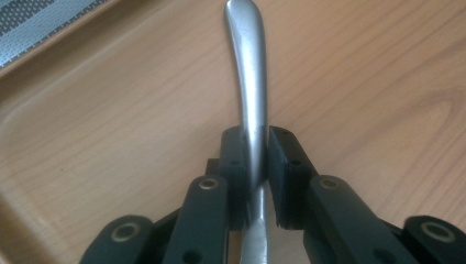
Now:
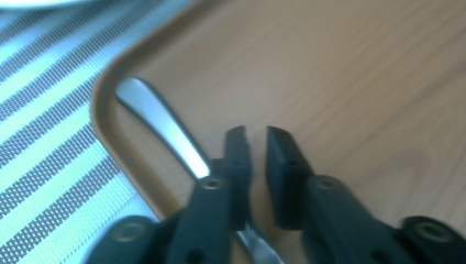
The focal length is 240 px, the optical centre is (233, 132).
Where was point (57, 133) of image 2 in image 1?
out of view
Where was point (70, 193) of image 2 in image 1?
out of view
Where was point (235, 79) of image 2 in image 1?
[147, 117]
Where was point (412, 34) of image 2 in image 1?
[355, 73]
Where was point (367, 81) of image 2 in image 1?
[299, 127]
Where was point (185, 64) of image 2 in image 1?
[83, 92]
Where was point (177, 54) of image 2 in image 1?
[73, 78]
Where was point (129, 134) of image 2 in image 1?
[4, 184]
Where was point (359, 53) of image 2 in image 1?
[296, 92]
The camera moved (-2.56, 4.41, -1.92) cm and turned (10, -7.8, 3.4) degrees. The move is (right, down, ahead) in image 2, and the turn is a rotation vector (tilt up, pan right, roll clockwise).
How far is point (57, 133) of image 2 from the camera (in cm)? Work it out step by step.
In image 1: out of view, so can't triangulate
Depth: about 13.0 cm
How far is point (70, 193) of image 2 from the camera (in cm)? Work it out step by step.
In image 1: out of view, so can't triangulate
Depth: about 12.1 cm
